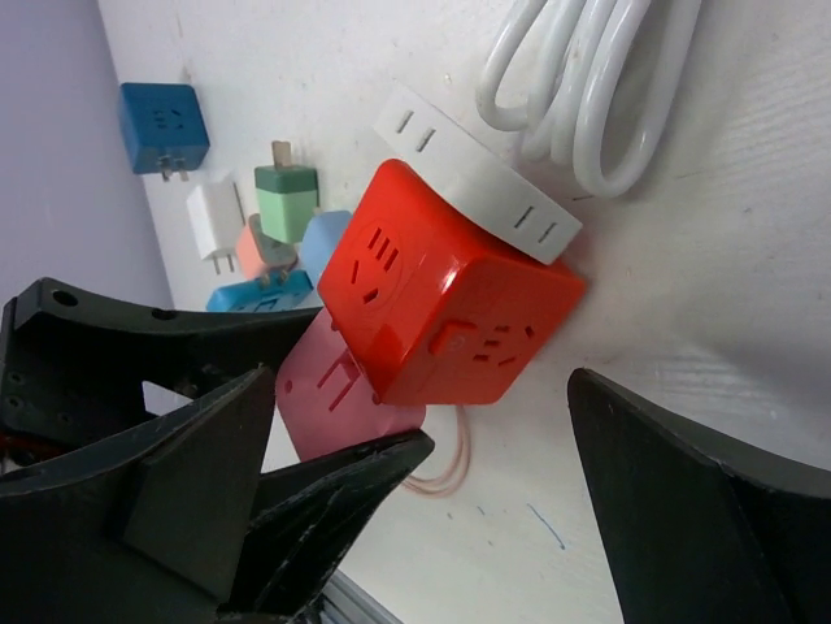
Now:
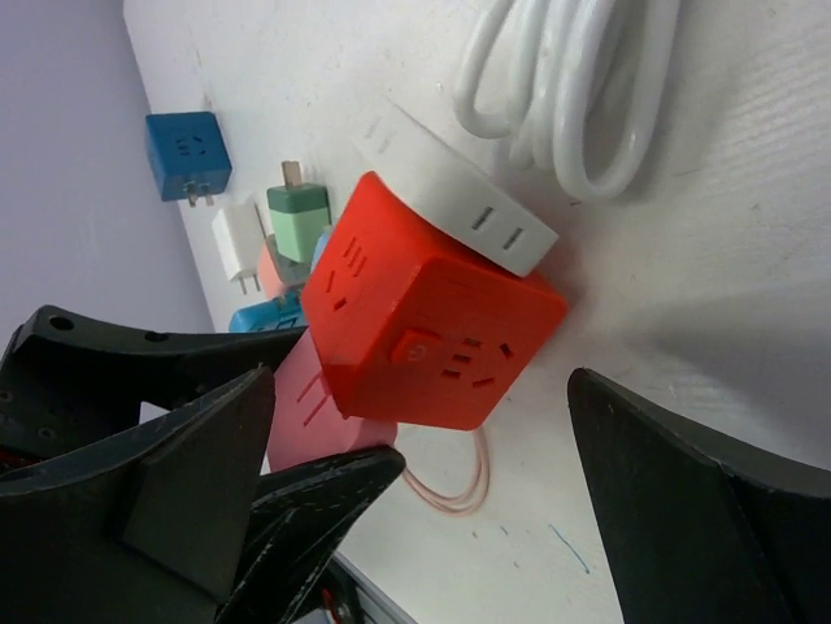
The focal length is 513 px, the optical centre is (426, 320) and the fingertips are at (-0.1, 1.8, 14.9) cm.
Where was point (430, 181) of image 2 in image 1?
[471, 180]
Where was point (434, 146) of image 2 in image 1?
[472, 145]
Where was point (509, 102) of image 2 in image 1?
[531, 97]
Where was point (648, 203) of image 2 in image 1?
[648, 202]
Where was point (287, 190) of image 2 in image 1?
[277, 170]
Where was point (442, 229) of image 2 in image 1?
[481, 226]
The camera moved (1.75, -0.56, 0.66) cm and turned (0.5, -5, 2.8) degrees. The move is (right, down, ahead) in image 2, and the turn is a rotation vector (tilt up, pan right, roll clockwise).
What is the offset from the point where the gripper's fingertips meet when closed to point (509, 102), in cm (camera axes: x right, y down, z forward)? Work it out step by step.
Match in image 1: (531, 97)
Lens distortion: small
With the camera's turn undone = (531, 97) rotated by (-0.5, 5, -2.8) degrees = (567, 92)
Parallax in x = 567 − 509 = 58 px
Pixels from centre = 567 − 426 = 141 px
Depth = (focal length × move right − pixels from centre × move ahead) / parallax = (513 × 1.75 − 141 × 0.66) / 58 = (897.75 − 93.06) / 58 = 804.69 / 58 = 13.9 cm
Right of the camera = (x − centre x) × depth / focal length = (509 − 426) × 13.9 / 513 = 2.2 cm
Down from the camera = (y − centre y) × depth / focal length = (102 − 320) × 13.9 / 513 = -5.9 cm
Offset = (right, down, depth) − fingertips = (2.2, -5.9, 13.9) − (-0.1, 1.8, 14.9) = (2.3, -7.7, -1.0) cm
Is that point where the fingertips would close? no
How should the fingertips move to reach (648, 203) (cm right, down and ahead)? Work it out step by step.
Match in image 1: (648, 202)
Lens distortion: small
With the camera's turn undone = (648, 202) rotated by (-0.5, 5, -2.8) degrees = (697, 190)
Parallax in x = 697 − 648 = 49 px
Pixels from centre = 697 − 426 = 271 px
Depth = (focal length × move right − pixels from centre × move ahead) / parallax = (513 × 1.75 − 271 × 0.66) / 49 = (897.75 − 178.86) / 49 = 718.89 / 49 = 14.7 cm
Right of the camera = (x − centre x) × depth / focal length = (648 − 426) × 14.7 / 513 = 6.4 cm
Down from the camera = (y − centre y) × depth / focal length = (203 − 320) × 14.7 / 513 = -3.4 cm
Offset = (right, down, depth) − fingertips = (6.4, -3.4, 14.7) − (-0.1, 1.8, 14.9) = (6.5, -5.2, -0.2) cm
Is that point where the fingertips would close? no
